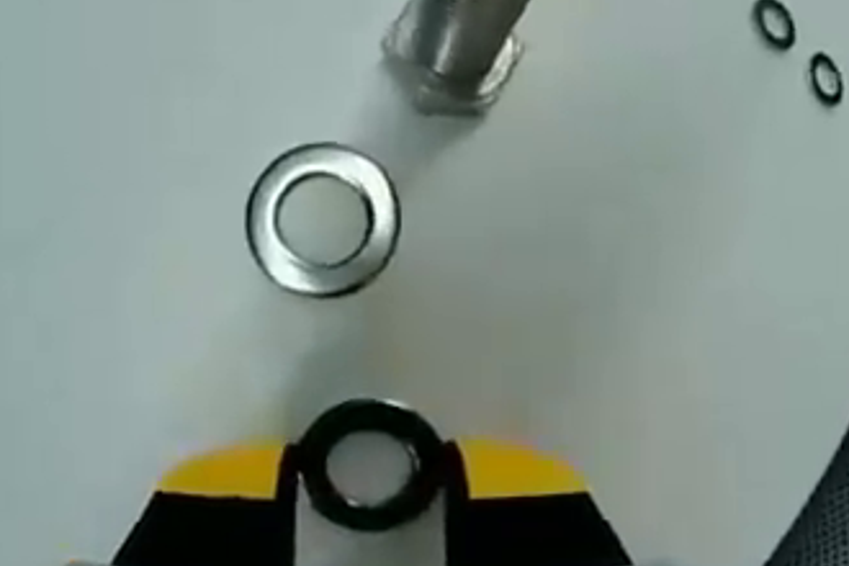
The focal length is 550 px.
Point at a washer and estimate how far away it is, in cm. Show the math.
Position in the image: (330, 160)
Edge pixels: (324, 142), (324, 297)
Span in the image = 297 - 142 = 155 px
Real span ≈ 3.7 cm
Depth = focal length · real span / span in the image = 550 · 3.7 / 155 = 13.1 cm
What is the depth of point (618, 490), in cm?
12.2
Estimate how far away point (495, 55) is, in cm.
10.9
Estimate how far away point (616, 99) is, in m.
0.13
